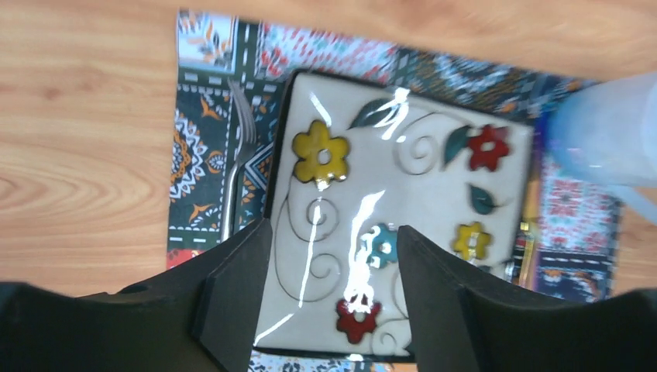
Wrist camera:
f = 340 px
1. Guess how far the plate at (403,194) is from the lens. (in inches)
approx. 10.6 inches
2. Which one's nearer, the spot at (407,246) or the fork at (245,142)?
the spot at (407,246)
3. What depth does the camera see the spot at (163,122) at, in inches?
approx. 9.3 inches
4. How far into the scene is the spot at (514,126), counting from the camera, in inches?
approx. 10.9 inches
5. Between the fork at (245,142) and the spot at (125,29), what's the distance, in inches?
approx. 4.4 inches
